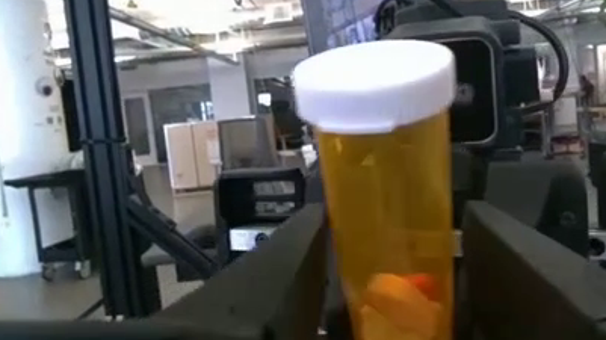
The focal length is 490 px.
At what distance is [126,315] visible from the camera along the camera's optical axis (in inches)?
22.52

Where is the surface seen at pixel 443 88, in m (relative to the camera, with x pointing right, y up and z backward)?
(0.022, 0.013, -0.074)

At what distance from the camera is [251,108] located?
474.0 centimetres

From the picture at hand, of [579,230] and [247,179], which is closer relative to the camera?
[579,230]

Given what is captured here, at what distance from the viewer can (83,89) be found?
0.54 m

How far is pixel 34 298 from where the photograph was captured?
361.7cm

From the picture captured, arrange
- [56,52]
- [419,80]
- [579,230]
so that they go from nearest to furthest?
[419,80]
[579,230]
[56,52]

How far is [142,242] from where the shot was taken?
57.3 centimetres

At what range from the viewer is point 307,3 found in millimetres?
1351

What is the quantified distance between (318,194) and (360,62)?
116 millimetres

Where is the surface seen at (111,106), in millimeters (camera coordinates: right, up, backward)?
(-207, 70, -547)

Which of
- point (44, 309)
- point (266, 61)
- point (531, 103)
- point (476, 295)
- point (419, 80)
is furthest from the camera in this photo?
point (266, 61)

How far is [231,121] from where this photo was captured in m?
4.47

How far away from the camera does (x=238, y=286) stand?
0.07 meters

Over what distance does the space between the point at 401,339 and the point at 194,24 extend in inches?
193.10

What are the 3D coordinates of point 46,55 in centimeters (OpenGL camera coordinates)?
(-201.1, 90.9, -396.6)

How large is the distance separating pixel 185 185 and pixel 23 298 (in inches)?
63.27

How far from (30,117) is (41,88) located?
0.24 m

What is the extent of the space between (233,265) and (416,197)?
0.03 metres

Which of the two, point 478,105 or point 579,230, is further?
point 478,105

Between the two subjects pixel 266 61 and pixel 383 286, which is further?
pixel 266 61

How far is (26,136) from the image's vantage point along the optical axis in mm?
3951

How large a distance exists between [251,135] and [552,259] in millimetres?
4468
